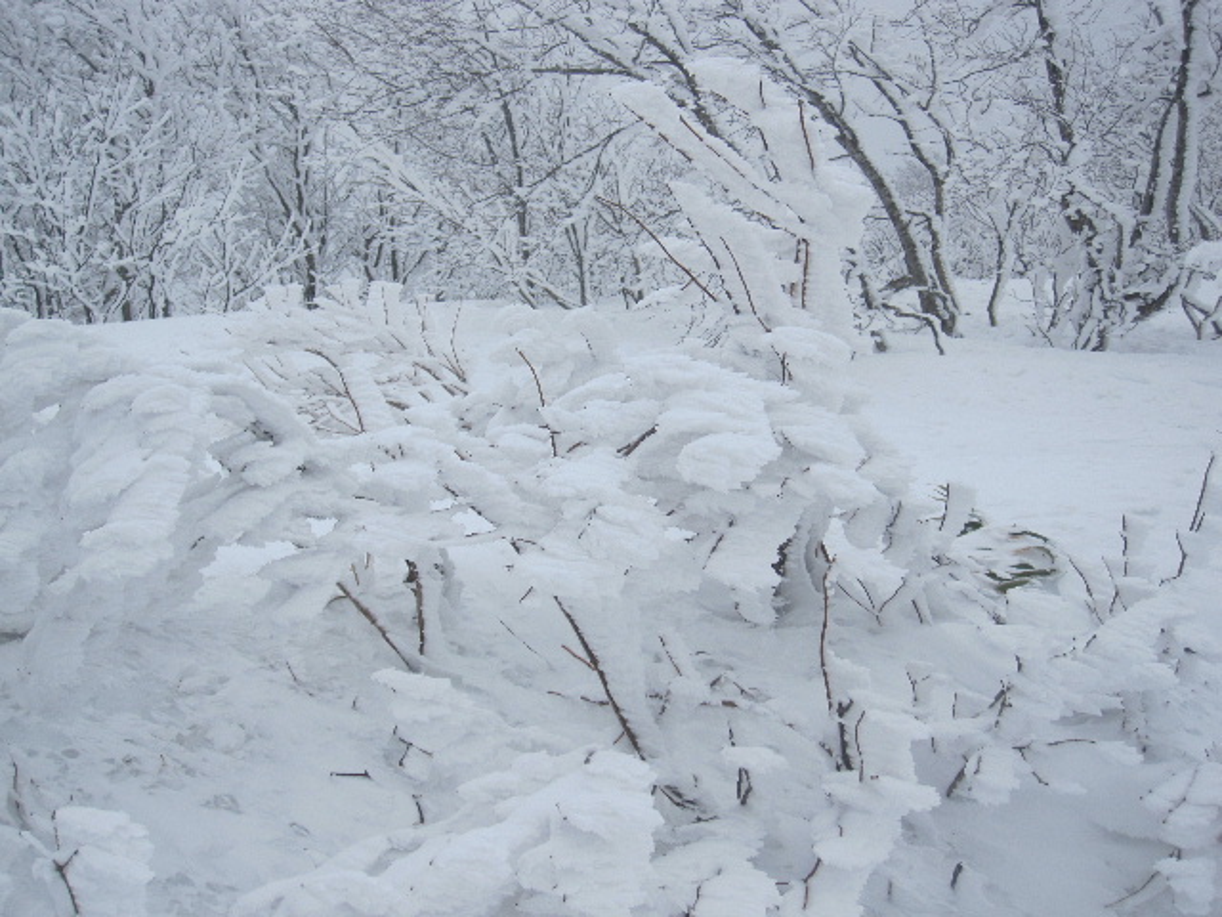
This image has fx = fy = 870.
gripper opening for the thin twig at <602, 679> - 0.01 meters
